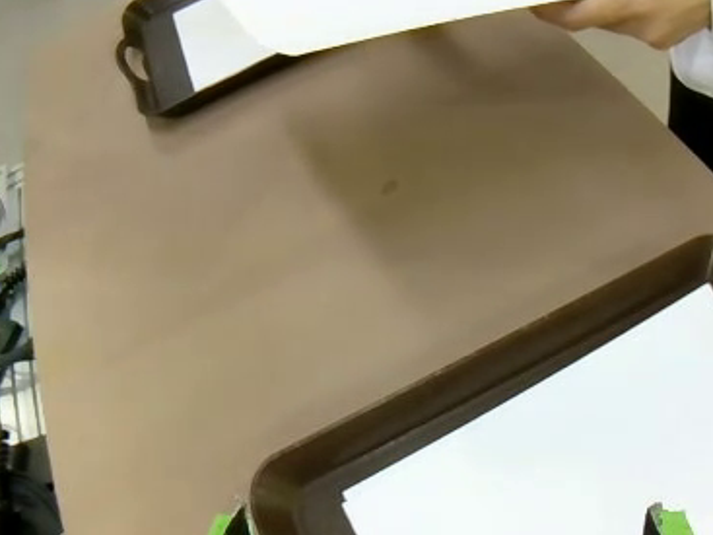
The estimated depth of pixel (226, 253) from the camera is 61.1 cm.
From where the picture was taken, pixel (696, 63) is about 65.6 cm away.
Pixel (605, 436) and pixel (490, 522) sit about 9.3 cm from each other.
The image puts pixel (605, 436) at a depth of 42.4 cm.
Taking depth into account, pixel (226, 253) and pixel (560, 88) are 34.2 cm apart.
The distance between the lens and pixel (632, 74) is 175.0 cm.
